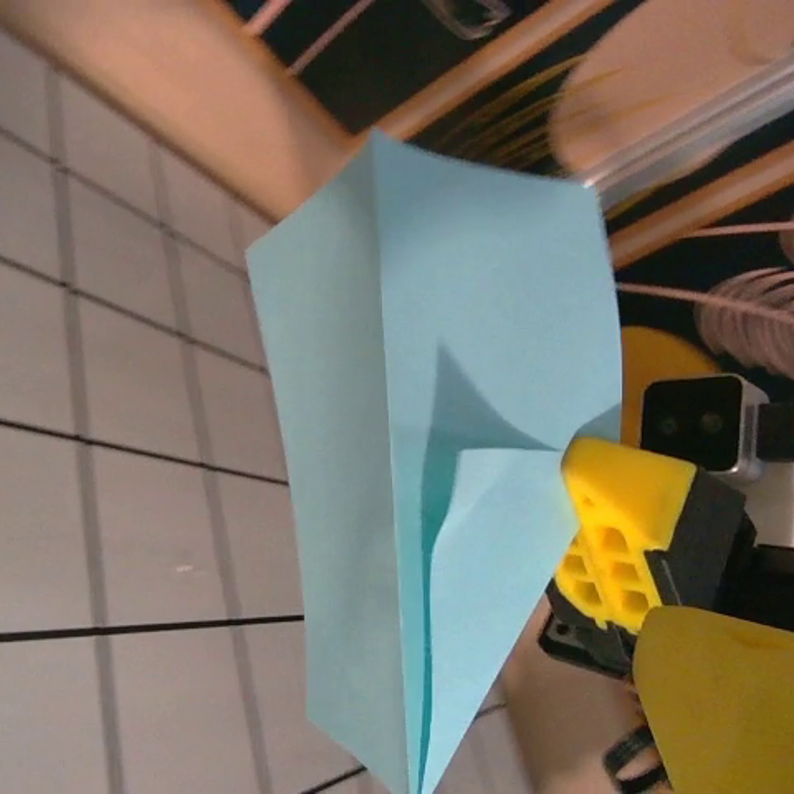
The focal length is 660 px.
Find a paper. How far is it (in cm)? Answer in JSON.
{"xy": [439, 298], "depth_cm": 19.9}
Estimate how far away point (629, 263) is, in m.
0.770
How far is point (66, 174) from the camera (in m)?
0.436
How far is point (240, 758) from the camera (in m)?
0.349
